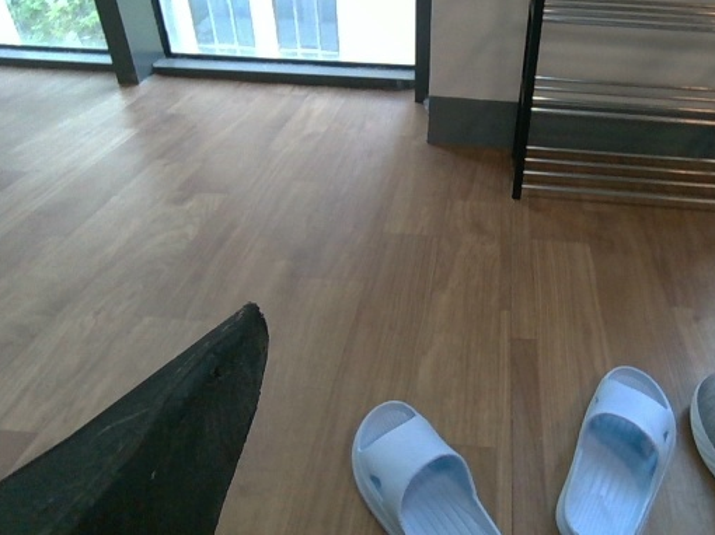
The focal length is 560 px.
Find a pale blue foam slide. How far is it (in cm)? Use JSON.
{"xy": [415, 482], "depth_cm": 58.1}
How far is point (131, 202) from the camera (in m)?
1.085
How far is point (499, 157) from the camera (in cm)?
126.2
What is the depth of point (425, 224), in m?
1.028
